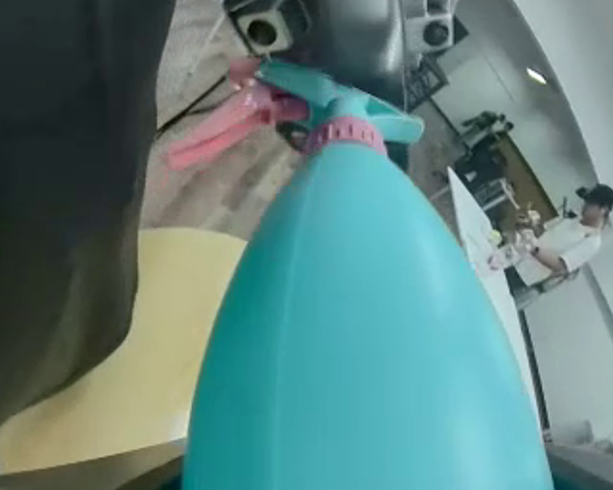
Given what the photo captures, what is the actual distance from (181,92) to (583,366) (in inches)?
241.10

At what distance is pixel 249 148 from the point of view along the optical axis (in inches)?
90.08

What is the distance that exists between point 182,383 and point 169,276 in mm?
187

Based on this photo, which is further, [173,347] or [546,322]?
[546,322]

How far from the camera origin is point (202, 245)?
588mm

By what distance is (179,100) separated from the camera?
2.086 m

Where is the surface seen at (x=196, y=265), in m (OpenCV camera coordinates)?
(-0.210, 0.035, 0.560)

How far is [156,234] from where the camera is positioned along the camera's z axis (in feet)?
1.781

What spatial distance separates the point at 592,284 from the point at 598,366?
1.640 m

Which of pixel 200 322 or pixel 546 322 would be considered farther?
pixel 546 322

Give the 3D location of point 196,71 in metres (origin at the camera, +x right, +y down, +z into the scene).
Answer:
(-0.968, -1.459, 2.367)

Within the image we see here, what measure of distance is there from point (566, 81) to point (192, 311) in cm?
565.3

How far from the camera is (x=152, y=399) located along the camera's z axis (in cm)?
39.4

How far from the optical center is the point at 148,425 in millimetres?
368

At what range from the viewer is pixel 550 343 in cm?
366.4

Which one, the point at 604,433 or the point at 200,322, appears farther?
the point at 604,433

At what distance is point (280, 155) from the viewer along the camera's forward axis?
2.459 m
